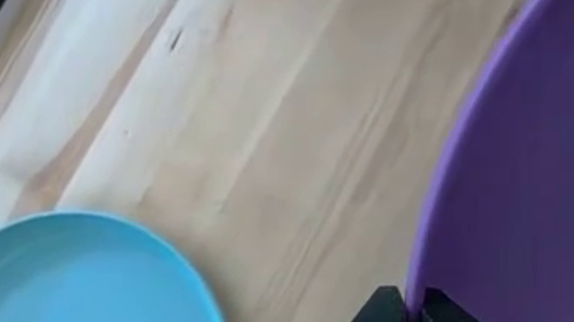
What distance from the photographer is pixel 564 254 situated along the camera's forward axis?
0.12 m

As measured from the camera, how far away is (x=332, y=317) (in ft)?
0.99

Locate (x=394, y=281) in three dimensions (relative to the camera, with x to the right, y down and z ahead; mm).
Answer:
(61, 69, 300)

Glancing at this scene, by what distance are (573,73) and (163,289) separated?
10.42 inches

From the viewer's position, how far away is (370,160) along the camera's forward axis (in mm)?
315

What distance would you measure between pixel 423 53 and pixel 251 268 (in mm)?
163

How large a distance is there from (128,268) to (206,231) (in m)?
0.05

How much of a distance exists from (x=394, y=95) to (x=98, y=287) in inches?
8.16

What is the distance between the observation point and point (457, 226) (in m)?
0.11

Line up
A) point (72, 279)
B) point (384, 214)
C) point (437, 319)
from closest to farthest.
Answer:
point (437, 319) → point (384, 214) → point (72, 279)

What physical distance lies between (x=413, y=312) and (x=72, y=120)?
1.007 ft

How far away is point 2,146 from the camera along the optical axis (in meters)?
0.36

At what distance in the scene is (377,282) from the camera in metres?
0.30

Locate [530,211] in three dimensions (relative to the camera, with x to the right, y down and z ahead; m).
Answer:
(0.054, 0.011, 0.114)

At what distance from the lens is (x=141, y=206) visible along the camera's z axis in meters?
0.33

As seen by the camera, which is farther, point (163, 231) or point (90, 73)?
point (90, 73)

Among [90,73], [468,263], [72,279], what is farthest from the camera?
[90,73]

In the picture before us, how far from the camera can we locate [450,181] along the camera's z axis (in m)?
0.10

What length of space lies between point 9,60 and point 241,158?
0.16 m

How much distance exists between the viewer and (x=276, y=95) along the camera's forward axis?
332 mm

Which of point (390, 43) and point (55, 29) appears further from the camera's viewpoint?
point (55, 29)

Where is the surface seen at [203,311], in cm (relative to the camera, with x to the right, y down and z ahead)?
(-4.8, 8.7, 31.1)

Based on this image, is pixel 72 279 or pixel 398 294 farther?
pixel 72 279
